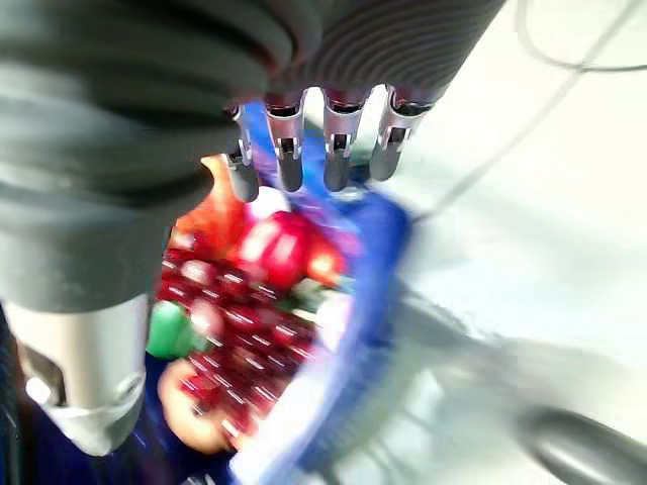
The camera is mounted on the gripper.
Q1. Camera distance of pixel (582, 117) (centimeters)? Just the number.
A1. 48.3

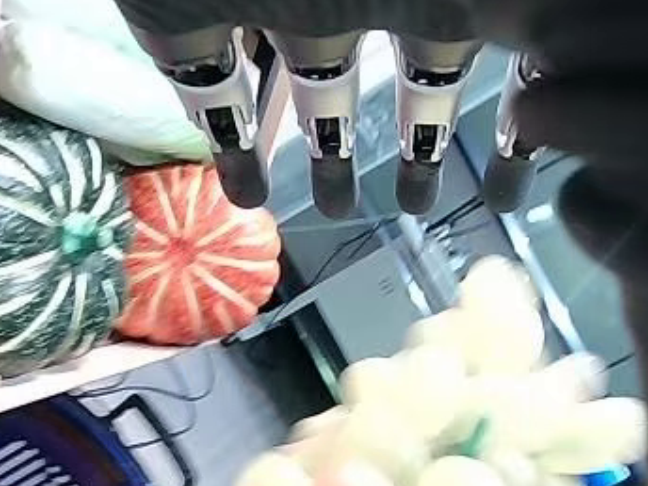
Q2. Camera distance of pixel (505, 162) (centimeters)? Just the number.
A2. 16.1

